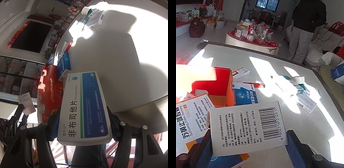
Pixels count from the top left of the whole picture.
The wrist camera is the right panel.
the barcode at <270, 123> length estimate: 2.6 cm.
the white table at <325, 125> distance from lens: 37.5 cm.
farther from viewpoint the barcode at <270, 123> vs the person at <306, 23>: The person.
measured distance the person at <306, 23> to the barcode at <270, 123>: 189.8 cm.
